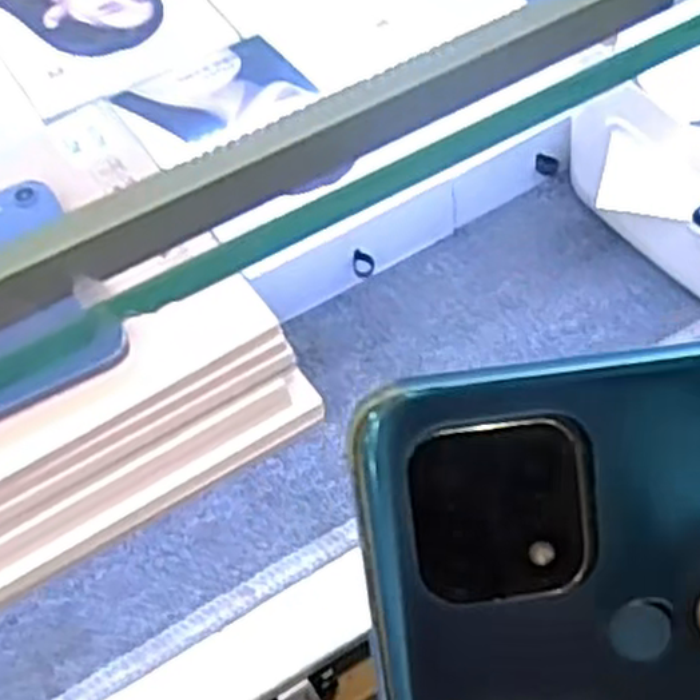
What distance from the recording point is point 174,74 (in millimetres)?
637

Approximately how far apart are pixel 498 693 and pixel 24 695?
35.9 centimetres

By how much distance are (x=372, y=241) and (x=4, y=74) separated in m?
0.264

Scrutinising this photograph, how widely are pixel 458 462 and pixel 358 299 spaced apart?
0.446 m

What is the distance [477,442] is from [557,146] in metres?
0.496

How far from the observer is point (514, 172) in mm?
595

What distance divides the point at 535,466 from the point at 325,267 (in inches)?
16.89

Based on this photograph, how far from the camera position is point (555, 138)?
591 millimetres

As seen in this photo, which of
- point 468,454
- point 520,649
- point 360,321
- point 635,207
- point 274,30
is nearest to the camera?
point 468,454

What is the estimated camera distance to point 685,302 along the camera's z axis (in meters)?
0.542

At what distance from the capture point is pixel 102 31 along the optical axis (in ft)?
2.210

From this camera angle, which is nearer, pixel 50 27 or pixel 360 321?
pixel 360 321

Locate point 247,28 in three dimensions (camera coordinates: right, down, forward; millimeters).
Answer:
(-63, -205, 659)

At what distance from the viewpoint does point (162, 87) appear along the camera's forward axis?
0.629 meters

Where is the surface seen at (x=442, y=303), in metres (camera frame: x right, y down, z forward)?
(0.055, -0.026, 0.568)

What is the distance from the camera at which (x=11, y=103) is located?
624 millimetres

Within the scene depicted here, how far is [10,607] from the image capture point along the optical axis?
1.571 feet

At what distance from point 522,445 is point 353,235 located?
1.427ft

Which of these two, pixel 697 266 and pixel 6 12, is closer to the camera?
pixel 697 266

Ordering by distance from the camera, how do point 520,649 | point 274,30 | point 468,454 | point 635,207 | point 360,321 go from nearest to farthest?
point 468,454 → point 520,649 → point 635,207 → point 360,321 → point 274,30

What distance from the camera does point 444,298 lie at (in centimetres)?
56.9

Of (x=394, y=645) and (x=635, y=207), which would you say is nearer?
(x=394, y=645)

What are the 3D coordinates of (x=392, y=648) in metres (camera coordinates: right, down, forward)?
(0.006, 0.043, 0.136)
